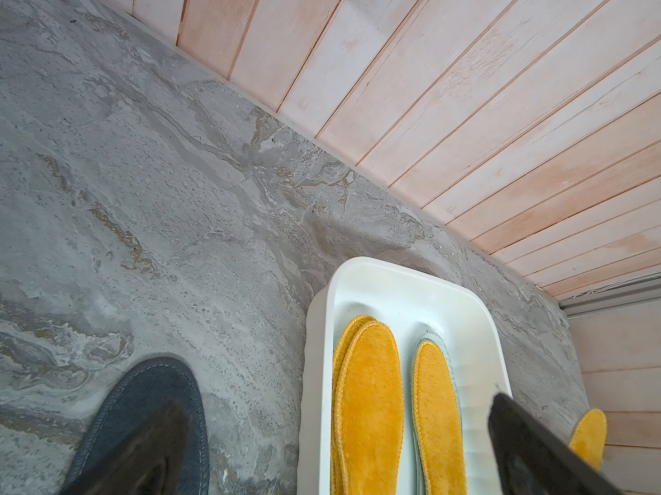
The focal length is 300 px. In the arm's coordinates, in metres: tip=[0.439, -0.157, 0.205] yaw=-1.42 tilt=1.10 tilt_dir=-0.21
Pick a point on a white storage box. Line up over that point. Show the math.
White storage box: at (411, 300)
Going straight down, the gripper lands at: (198, 418)
Offset right in the image ≈ 0.206 m
Offset up in the image ≈ 0.113 m
Image right, in the arm's axes = (cos(yaw), sin(yaw)) = (cos(-1.42), sin(-1.42)) = (0.150, -0.989)
Image up, in the arm's axes = (-sin(yaw), cos(yaw)) = (0.989, 0.150)
Move = offset right * image right + offset up * image up = 0.206 * (0.150, -0.989) + 0.113 * (0.989, 0.150) = (0.143, -0.187) m
Target = tip + move = (0.439, -0.157) + (0.143, -0.187) = (0.582, -0.344) m
Distance to move = sqrt(0.143^2 + (-0.187)^2) = 0.235 m
Already lined up (within 0.02 m)? 0.235 >= 0.02, so no
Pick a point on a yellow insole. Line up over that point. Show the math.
Yellow insole: at (435, 411)
Going straight down, the gripper lands at: (198, 418)
Offset right in the image ≈ 0.237 m
Offset up in the image ≈ 0.006 m
Image right, in the arm's axes = (cos(yaw), sin(yaw)) = (cos(-1.42), sin(-1.42)) = (0.150, -0.989)
Image up, in the arm's axes = (-sin(yaw), cos(yaw)) = (0.989, 0.150)
Move = offset right * image right + offset up * image up = 0.237 * (0.150, -0.989) + 0.006 * (0.989, 0.150) = (0.041, -0.233) m
Target = tip + move = (0.439, -0.157) + (0.041, -0.233) = (0.480, -0.390) m
Distance to move = sqrt(0.041^2 + (-0.233)^2) = 0.237 m
Already lined up (within 0.02 m)? 0.237 >= 0.02, so no
